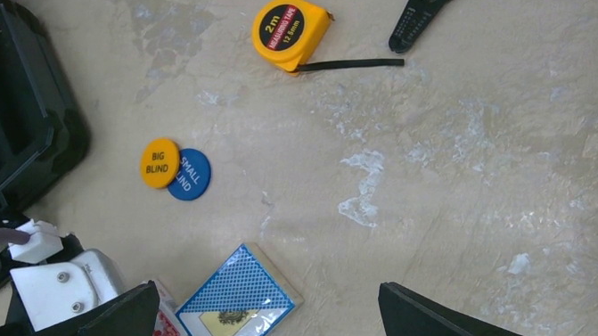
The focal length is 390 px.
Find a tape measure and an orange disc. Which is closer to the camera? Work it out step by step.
Tape measure: at (291, 32), depth: about 31.5 cm
Orange disc: at (160, 161), depth: about 36.8 cm
Compare the depths: 31.5 < 36.8
Closer to the camera: tape measure
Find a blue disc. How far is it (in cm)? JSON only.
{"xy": [188, 175], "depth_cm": 35.9}
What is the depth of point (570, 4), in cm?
26.1
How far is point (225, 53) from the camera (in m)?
0.361
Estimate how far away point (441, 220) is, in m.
0.279
